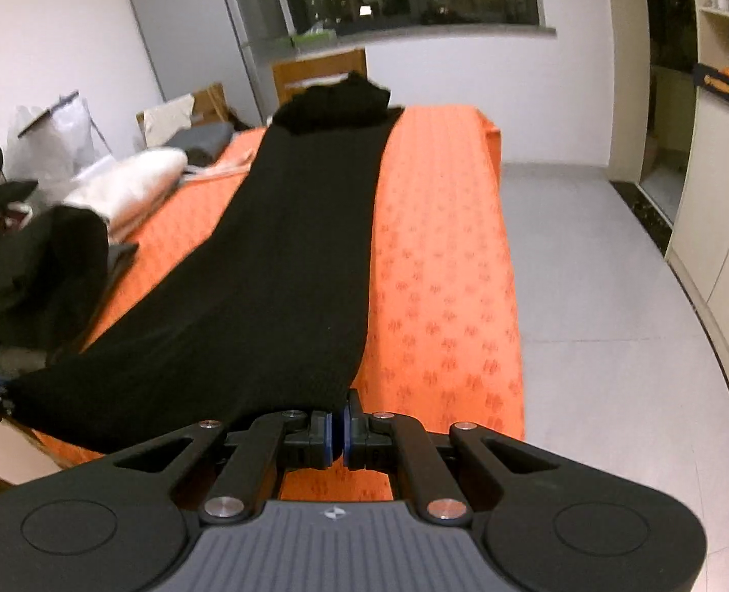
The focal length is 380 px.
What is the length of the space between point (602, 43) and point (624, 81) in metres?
0.26

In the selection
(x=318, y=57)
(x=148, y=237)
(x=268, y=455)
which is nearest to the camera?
(x=268, y=455)

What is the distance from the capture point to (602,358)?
42.94 inches

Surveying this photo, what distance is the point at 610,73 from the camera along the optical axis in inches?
60.46

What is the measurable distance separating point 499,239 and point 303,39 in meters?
1.99

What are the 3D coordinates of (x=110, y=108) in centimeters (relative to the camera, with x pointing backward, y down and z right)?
(-118.1, -79.8, -103.8)

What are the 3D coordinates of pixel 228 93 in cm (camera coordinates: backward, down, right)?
(-147.6, -92.8, -60.0)

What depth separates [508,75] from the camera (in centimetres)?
172.3

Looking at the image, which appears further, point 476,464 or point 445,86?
point 445,86

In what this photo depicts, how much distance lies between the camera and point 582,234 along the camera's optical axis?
5.212 ft

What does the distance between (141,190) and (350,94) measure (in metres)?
0.45

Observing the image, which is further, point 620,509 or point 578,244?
point 578,244

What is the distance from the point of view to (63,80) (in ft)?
3.00

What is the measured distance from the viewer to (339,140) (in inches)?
24.60

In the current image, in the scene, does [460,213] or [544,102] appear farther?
[544,102]

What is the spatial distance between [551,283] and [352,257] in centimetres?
128.2

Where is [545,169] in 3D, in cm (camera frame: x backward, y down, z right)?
(-204.0, -76.7, 110.7)

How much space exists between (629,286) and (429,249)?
1.40m

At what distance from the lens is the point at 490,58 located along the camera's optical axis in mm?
1679

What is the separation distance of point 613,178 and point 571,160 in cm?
32.6

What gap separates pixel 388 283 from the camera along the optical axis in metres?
0.34

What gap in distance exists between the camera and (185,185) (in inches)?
25.32

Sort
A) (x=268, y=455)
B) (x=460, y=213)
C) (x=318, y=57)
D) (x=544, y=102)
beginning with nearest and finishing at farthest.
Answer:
1. (x=268, y=455)
2. (x=460, y=213)
3. (x=318, y=57)
4. (x=544, y=102)
